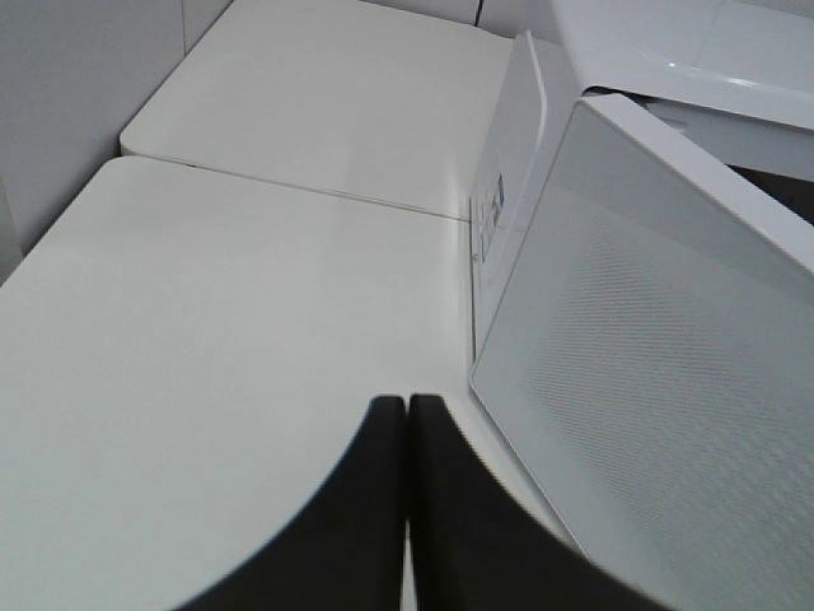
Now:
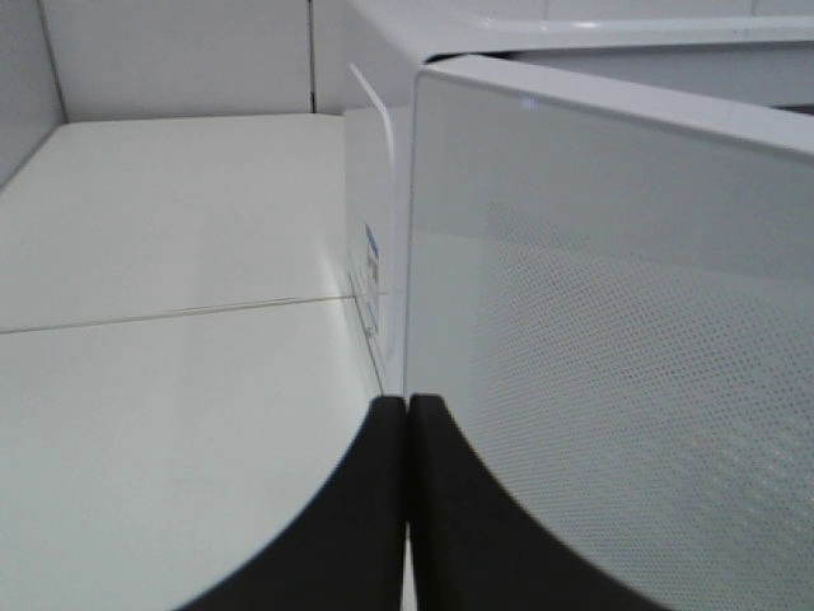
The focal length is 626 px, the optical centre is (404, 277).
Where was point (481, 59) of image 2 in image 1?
[627, 102]
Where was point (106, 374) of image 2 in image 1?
[270, 230]
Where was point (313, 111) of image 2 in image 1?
[476, 24]
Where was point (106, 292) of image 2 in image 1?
[276, 160]
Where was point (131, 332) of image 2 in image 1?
[292, 201]
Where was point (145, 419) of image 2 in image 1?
[295, 274]
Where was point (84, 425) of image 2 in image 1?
[253, 265]
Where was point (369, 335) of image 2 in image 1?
[474, 260]
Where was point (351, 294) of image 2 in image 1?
[468, 219]
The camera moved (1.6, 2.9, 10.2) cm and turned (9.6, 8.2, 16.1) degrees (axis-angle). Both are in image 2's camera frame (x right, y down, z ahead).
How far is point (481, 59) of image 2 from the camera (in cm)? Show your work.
Match in image 1: (627, 102)
Lens distortion: small
Without the rotation = (627, 102) rotated by (-9.6, -8.2, -16.1) degrees = (487, 175)
Shift in y = 175 - 59 = 116 px
Pixels from centre = 175 - 277 = -102 px
Depth = (focal length * move down - pixels from centre * move ahead) / shift = (626 * 2.9 - (-102) * 10.2) / 116 = (1815.4 - (-1040.4)) / 116 = 2855.8 / 116 = 24.6 cm
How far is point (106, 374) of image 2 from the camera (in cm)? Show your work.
Match in image 1: (270, 230)
Lens distortion: small
Without the rotation = (270, 230) rotated by (-9.6, -8.2, -16.1) degrees = (179, 388)
Shift in x = 179 - 106 = 73 px
Pixels from centre = 179 - 404 = -225 px
Depth = (focal length * move right - pixels from centre * move ahead) / shift = (626 * 1.6 - (-225) * 10.2) / 73 = (1001.6 - (-2295)) / 73 = 3296.6 / 73 = 45.2 cm
